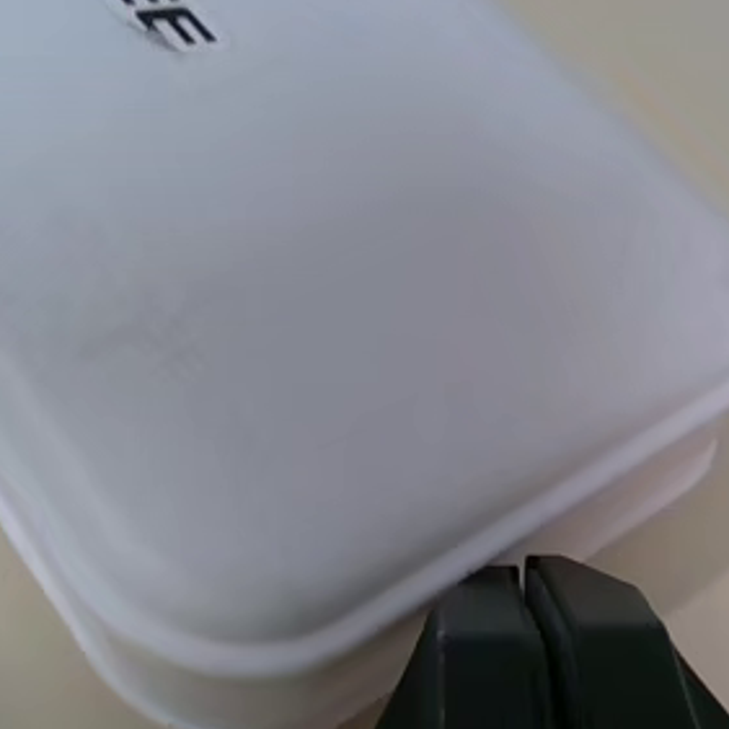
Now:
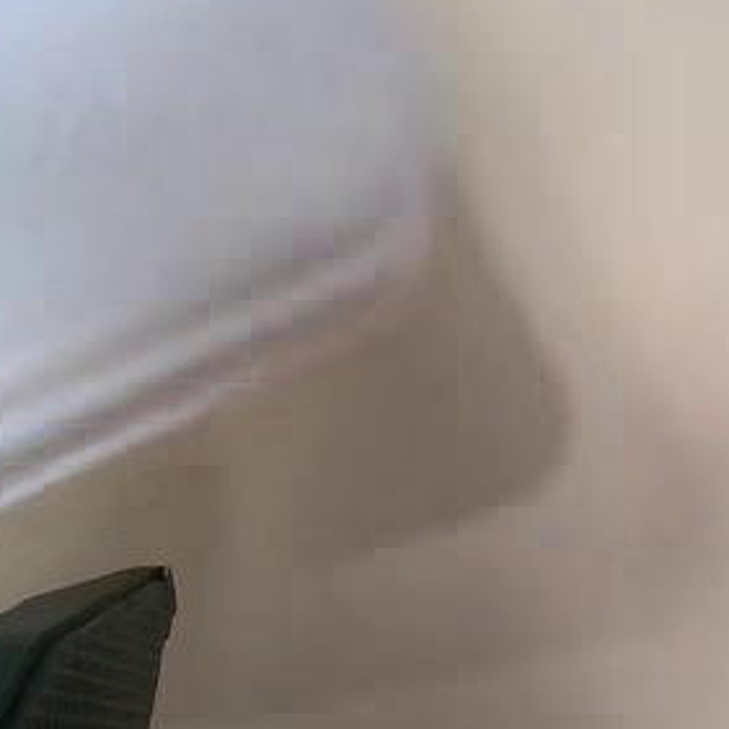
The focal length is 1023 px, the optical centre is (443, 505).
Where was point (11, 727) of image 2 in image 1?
on the gripper
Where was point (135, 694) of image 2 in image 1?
on the gripper
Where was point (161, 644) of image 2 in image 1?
on the gripper
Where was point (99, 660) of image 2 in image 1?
on the gripper
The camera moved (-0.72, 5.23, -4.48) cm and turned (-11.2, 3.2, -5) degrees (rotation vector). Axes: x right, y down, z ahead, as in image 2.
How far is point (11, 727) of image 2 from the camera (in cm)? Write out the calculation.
Match in image 1: it moves with the camera, so can't triangulate
Depth ≈ 6.5 cm
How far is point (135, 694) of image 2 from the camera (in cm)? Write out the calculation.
Match in image 1: it moves with the camera, so can't triangulate
Depth ≈ 9.1 cm
